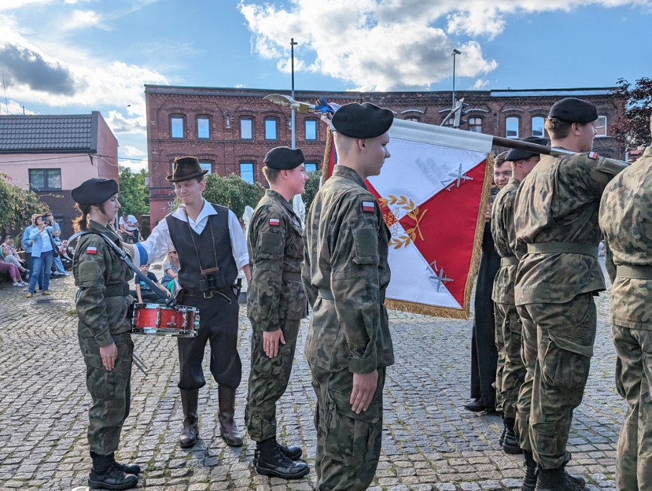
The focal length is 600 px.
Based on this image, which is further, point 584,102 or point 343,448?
point 584,102

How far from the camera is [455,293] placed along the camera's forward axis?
15.1 ft

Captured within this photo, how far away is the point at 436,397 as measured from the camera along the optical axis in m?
5.76

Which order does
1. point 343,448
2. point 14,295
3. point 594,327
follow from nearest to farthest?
point 343,448 < point 594,327 < point 14,295

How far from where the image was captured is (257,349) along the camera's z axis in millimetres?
4265

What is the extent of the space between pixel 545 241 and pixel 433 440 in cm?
188

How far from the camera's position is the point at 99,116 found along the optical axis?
42480 millimetres

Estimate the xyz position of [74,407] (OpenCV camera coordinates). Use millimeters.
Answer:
(-2448, 1571, 5733)

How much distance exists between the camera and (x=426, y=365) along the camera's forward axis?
7.17 m

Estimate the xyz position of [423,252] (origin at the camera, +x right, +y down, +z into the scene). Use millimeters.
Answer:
(749, 58, 4633)

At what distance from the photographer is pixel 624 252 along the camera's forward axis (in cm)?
303

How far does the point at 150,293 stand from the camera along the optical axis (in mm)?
9140

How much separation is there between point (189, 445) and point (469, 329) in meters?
6.17

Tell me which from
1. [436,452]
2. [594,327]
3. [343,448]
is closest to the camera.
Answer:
[343,448]

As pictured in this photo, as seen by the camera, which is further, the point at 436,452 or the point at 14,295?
the point at 14,295

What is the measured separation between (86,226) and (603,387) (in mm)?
5071

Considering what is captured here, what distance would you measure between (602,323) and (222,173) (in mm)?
38708

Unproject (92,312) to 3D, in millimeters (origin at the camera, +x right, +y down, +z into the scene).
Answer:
(-1481, 426, 3754)

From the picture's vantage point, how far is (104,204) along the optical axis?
4.03m

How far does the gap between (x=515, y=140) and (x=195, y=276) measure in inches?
98.5

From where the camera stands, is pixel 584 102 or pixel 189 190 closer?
pixel 584 102

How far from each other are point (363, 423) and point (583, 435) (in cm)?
266

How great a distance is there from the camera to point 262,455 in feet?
13.4
